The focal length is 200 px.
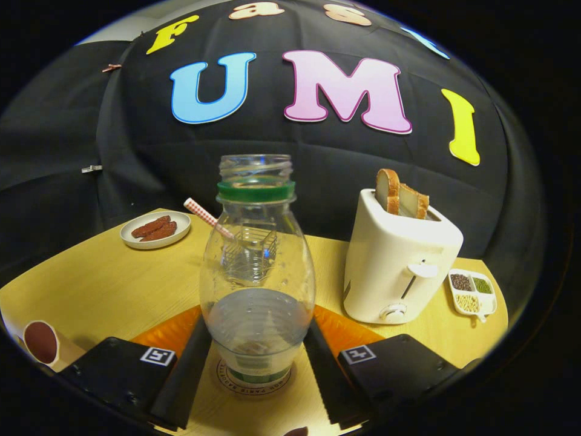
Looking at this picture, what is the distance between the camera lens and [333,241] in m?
0.433

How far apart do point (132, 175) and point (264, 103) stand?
639 millimetres

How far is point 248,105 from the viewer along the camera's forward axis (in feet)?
1.461

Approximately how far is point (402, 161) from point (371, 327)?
421 mm

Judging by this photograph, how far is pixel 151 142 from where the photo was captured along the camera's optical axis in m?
0.549

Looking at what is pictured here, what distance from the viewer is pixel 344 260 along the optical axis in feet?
1.197

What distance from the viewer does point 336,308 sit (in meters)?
0.246

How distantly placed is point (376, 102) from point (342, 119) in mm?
115

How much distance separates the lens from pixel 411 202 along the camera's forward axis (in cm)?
22.6

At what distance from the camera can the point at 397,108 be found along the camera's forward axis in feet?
1.209

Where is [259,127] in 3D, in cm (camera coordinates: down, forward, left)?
(-27.2, 46.5, 7.0)

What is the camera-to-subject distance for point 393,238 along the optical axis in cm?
16.8

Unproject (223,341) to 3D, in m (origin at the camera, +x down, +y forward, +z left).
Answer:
(0.079, 0.086, 0.034)

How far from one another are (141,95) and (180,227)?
0.678m

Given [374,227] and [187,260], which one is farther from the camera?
[187,260]

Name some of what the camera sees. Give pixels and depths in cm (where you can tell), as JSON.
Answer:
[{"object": "white plate", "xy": [146, 244], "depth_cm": 33.6}, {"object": "white toaster", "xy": [398, 260], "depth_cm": 17.0}, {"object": "red-and-white checked straw", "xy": [208, 217]}, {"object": "wooden table", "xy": [108, 284], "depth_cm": 21.7}, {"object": "glass cup", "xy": [253, 251]}, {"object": "round coaster", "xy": [253, 380]}]

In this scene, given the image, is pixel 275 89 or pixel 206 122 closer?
pixel 275 89

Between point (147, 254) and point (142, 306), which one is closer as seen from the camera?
point (142, 306)
